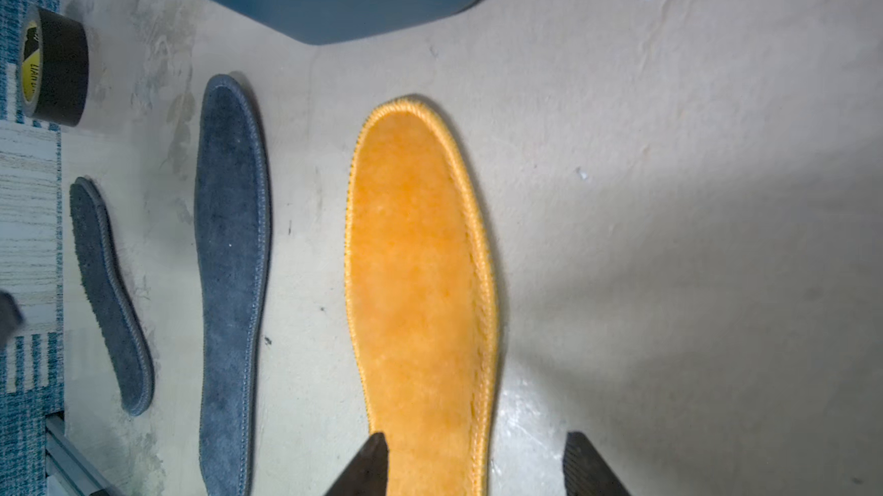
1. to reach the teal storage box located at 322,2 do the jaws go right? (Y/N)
N
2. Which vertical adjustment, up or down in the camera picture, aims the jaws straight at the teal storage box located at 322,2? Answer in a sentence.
The gripper, to aim squarely at the teal storage box located at 322,2, must move in the image up.
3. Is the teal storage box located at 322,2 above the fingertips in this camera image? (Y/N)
Y.
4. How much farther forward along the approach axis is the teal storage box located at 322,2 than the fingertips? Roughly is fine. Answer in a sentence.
The fingertips would draw even with the teal storage box located at 322,2 after a forward move of 10 cm.
